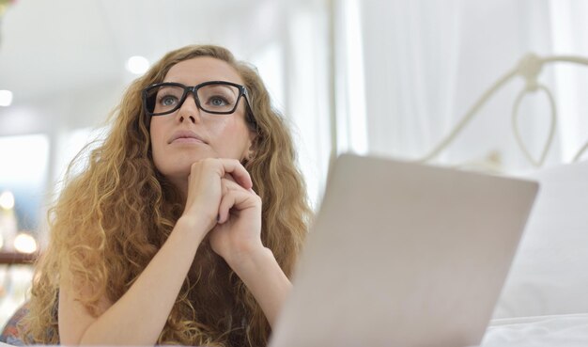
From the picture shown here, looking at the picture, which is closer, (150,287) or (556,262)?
(150,287)

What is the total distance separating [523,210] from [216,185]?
19.2 inches

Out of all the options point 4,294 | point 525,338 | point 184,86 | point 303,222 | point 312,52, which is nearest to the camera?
point 525,338

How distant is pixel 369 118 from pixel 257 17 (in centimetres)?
122

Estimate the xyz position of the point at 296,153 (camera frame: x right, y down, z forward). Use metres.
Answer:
(0.01, -0.04, 1.38)

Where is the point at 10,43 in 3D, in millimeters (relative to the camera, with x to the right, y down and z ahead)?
(-1832, -839, 4105)

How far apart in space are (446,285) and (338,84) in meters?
2.20

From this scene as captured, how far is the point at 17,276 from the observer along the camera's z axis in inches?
152

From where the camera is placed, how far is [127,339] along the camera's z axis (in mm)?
851

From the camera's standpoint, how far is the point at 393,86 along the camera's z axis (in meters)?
2.37

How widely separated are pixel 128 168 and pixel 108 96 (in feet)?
10.9

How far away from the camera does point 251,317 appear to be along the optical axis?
45.2 inches

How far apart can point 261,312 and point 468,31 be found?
131cm

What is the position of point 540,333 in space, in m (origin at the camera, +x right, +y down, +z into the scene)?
(0.33, 0.22, 0.86)

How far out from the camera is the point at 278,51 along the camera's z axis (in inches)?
128

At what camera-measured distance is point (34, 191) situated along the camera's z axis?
418 cm

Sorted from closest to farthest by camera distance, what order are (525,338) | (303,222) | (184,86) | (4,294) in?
(525,338)
(184,86)
(303,222)
(4,294)

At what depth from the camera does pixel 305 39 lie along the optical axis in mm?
3119

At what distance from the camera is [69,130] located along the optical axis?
4.33m

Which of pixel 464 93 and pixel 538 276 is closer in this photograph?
pixel 538 276

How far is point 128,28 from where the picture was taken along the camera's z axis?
381 centimetres

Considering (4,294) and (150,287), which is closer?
(150,287)

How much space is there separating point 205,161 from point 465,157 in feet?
4.02
